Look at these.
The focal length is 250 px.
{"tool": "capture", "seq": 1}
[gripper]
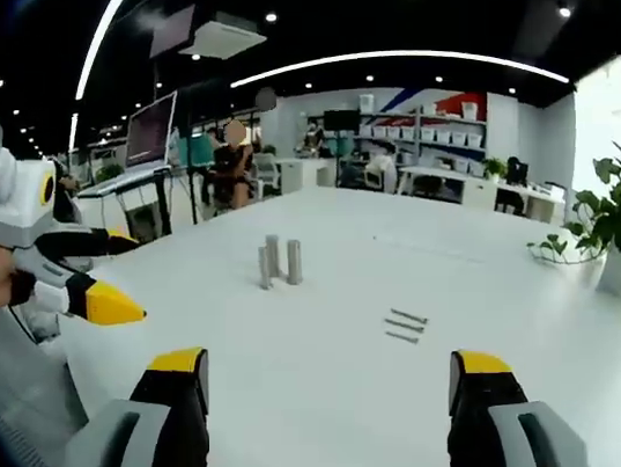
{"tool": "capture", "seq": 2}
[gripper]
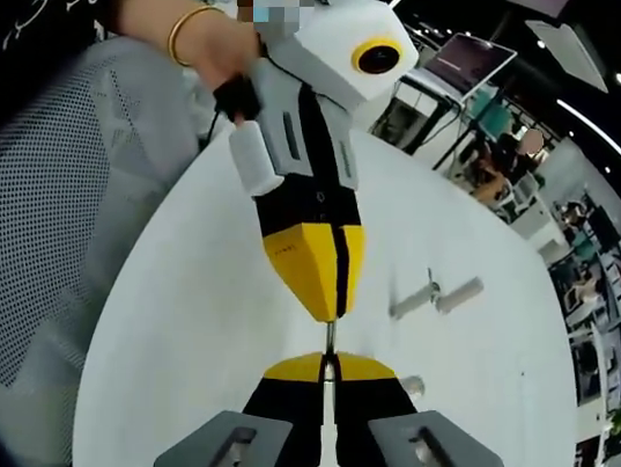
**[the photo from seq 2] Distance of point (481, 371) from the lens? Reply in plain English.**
That's 23.2 cm.

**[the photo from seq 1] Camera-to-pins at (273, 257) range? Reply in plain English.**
37.4 cm from the camera.

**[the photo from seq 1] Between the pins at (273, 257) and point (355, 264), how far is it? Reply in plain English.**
Estimated: 14.4 cm.

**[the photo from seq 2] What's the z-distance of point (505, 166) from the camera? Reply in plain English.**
That's 155.7 cm.

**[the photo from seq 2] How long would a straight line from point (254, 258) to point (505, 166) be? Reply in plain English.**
It's about 226.8 cm.

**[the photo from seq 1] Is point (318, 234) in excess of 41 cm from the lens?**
yes

